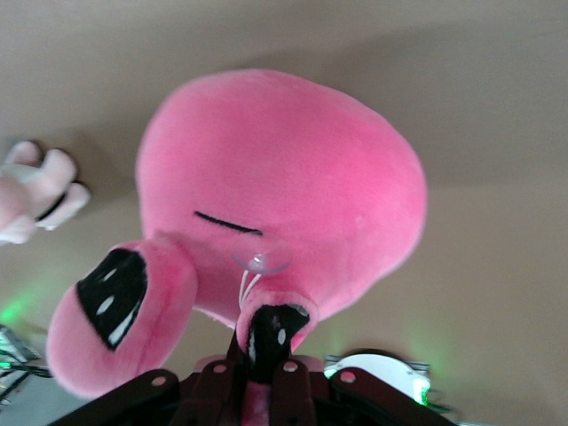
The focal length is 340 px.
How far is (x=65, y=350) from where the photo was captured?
11.6 centimetres

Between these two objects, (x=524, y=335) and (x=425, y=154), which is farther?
(x=524, y=335)

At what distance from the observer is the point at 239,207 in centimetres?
14.5

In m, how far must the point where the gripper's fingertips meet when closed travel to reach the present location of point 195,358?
0.700

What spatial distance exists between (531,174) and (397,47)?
0.198 metres

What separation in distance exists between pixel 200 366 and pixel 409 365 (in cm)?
58.1

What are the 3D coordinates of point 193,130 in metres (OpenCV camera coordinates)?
(-0.046, -0.041, 0.169)

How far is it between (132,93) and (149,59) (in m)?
0.052

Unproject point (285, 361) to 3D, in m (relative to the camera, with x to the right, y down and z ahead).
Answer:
(0.000, 0.052, 0.120)

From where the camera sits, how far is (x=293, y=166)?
15.1 centimetres

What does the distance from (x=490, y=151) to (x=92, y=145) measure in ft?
1.620

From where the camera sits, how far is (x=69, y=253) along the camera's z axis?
2.098 ft

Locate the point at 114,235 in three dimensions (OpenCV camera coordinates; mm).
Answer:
(-288, 36, 576)

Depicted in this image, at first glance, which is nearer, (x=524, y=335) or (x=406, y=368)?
(x=524, y=335)

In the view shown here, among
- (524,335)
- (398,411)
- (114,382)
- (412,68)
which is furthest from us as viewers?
(524,335)

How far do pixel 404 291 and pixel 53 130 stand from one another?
547mm

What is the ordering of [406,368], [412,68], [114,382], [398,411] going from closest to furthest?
[398,411] < [114,382] < [412,68] < [406,368]

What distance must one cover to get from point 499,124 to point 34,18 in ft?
1.669

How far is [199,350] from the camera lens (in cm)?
75.2

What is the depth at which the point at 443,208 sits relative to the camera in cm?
40.9

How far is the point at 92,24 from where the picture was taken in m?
0.367

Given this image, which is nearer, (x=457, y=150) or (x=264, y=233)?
(x=264, y=233)

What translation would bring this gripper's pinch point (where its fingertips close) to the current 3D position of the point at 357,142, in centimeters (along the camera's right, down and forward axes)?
(4.6, -9.6, 0.8)

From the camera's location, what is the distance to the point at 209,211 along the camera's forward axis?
0.148m

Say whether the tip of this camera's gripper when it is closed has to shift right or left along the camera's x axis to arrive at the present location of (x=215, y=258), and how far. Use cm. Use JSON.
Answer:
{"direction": "left", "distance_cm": 1.9}

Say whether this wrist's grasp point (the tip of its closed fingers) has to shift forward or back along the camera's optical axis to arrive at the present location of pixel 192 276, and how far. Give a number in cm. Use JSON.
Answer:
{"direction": "back", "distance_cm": 2.0}

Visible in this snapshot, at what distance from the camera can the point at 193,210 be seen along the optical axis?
150 millimetres
